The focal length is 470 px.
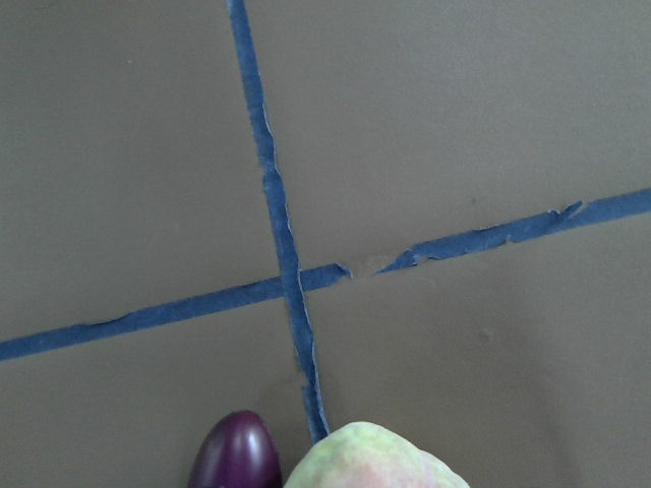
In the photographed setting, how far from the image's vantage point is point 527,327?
210 millimetres

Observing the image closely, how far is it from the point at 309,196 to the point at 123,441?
6.03 inches

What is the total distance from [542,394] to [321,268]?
11.4cm

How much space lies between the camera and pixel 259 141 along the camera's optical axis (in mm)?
252

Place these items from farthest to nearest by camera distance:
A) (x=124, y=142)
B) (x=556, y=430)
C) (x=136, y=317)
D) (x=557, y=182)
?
(x=124, y=142)
(x=136, y=317)
(x=557, y=182)
(x=556, y=430)

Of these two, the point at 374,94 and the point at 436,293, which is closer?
the point at 436,293

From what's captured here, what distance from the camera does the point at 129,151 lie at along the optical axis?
0.265 meters

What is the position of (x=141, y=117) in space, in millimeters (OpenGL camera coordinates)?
(-105, 72, -269)

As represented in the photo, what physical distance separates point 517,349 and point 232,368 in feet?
0.437

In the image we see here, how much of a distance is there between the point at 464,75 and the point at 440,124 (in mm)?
29

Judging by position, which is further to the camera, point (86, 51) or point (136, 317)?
point (86, 51)

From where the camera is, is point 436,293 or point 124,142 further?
point 124,142

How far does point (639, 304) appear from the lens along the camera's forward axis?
8.06 inches

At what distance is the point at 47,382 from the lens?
0.801ft

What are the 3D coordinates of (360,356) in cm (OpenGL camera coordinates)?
(1.6, -5.4, -22.0)

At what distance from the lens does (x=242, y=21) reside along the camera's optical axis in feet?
0.888

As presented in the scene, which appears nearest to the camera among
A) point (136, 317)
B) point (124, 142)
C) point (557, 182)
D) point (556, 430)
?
point (556, 430)

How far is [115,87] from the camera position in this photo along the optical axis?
0.277m

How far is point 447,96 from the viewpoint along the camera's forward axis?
0.240m

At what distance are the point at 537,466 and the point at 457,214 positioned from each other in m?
0.115

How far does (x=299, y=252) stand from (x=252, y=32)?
0.132m

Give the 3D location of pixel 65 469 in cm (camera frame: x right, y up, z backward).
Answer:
(-13.0, -11.4, -23.3)

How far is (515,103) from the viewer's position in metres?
0.233
